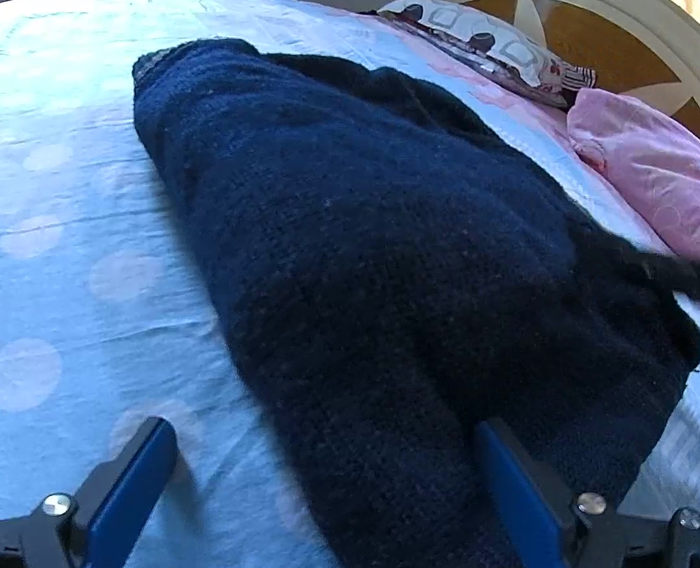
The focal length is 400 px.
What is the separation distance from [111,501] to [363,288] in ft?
0.275

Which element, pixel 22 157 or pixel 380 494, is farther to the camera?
pixel 22 157

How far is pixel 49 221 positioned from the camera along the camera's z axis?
5.86 inches

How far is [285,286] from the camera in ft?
0.361

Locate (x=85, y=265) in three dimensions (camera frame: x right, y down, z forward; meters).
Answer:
(-0.111, -0.010, 0.142)

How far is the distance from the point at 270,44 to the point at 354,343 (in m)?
0.494

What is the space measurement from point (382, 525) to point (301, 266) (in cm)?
7.4

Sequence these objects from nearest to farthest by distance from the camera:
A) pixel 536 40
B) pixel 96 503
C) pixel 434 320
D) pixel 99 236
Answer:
pixel 96 503 < pixel 434 320 < pixel 99 236 < pixel 536 40

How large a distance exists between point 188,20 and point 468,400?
0.639 metres

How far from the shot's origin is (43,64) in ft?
0.884

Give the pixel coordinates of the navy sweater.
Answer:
[397,272]

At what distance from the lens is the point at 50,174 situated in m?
0.170

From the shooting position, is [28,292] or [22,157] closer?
[28,292]

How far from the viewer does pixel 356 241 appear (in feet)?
0.372

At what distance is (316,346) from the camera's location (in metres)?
0.109

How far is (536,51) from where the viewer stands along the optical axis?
79.4 centimetres

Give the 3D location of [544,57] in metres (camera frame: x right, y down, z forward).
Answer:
(0.493, -0.571, 0.793)

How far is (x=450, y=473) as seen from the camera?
0.097m
